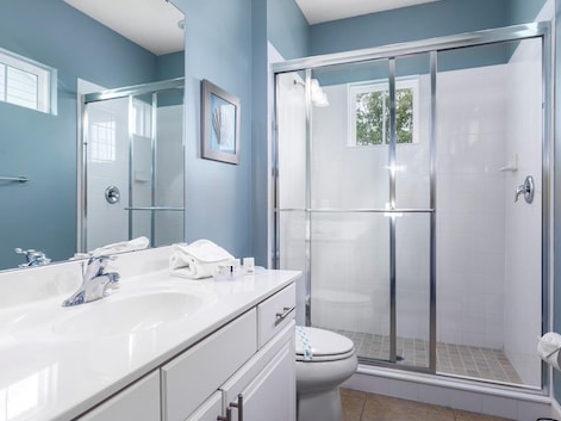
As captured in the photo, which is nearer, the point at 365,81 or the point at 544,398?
the point at 544,398

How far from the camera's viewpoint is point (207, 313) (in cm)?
95

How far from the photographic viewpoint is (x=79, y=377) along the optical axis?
0.57 metres

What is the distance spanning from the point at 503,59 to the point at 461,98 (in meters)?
0.34

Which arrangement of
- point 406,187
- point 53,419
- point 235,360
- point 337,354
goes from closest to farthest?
point 53,419 < point 235,360 < point 337,354 < point 406,187

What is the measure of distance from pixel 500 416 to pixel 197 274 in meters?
1.85

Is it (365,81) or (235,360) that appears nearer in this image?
(235,360)

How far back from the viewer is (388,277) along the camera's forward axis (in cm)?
257

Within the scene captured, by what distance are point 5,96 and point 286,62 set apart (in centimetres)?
189

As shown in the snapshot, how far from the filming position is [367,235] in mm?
2662

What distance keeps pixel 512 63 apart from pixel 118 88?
2.50 meters

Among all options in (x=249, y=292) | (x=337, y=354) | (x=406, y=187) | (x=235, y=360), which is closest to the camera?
(x=235, y=360)

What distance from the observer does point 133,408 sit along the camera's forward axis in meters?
0.63

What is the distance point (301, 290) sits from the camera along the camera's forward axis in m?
2.63

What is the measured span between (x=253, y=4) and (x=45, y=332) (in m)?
2.31

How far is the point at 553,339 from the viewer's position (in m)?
1.53

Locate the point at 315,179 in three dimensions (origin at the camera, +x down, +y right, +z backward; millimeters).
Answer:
(-228, 250, -2714)

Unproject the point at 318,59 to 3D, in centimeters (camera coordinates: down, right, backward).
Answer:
(-101, 25, -247)

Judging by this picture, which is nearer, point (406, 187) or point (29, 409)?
point (29, 409)

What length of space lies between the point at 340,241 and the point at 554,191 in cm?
130

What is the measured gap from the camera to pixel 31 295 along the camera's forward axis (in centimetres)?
97

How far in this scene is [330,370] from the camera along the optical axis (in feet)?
5.64

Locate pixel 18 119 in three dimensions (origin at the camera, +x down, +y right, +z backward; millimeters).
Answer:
(-234, -679, -917)
